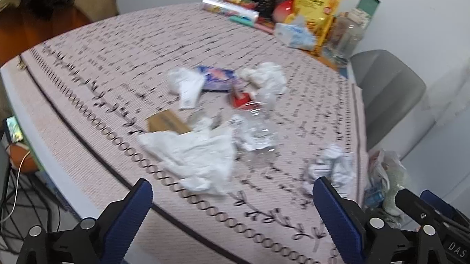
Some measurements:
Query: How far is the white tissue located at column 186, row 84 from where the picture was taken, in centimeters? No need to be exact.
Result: Depth: 29 centimeters.
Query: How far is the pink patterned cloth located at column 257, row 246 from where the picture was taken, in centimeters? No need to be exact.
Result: Depth: 18 centimeters.
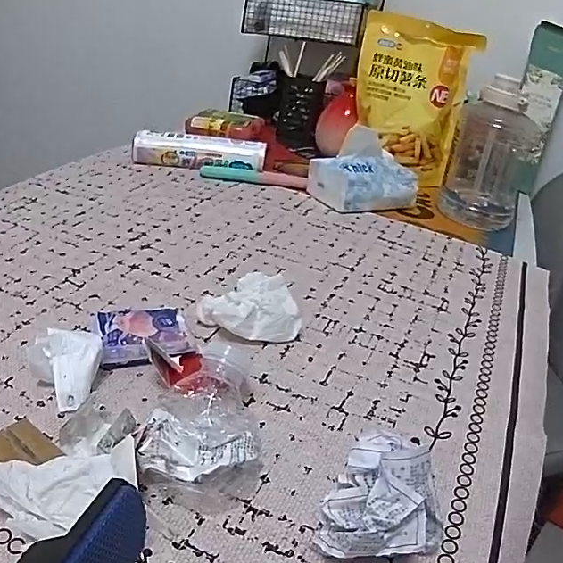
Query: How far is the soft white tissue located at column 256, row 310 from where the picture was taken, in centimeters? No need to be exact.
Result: Depth: 43 centimeters.
